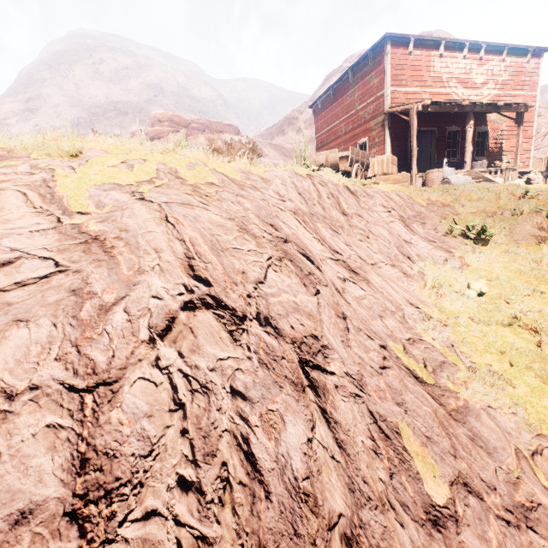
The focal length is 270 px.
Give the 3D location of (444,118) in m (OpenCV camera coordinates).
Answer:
(8.74, -7.95, 14.02)

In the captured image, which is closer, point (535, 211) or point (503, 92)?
point (535, 211)

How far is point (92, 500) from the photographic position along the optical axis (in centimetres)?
92

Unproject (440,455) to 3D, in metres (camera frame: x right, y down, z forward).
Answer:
(1.11, 1.20, 1.82)

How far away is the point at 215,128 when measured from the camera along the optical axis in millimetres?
53812

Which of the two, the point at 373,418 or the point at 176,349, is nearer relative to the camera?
the point at 176,349

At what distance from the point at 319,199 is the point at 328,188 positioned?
680 mm

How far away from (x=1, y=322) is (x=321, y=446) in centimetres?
168

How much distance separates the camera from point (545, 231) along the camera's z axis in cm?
512

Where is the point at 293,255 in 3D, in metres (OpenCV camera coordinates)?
(0.19, -0.18, 2.67)

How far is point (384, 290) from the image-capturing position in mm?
3750

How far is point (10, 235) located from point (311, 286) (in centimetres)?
224

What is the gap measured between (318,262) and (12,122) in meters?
97.4

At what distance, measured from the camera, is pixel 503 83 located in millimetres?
14633

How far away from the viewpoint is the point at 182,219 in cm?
220

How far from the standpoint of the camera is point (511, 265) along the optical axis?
5000mm

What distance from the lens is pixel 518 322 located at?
3557 millimetres

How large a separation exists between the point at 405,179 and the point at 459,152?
30.3 ft

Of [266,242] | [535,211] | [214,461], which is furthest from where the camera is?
[535,211]

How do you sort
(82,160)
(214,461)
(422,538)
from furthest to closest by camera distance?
(82,160) > (422,538) > (214,461)

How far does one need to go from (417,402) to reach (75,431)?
2.17 m

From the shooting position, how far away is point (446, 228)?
600 centimetres

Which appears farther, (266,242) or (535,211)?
(535,211)
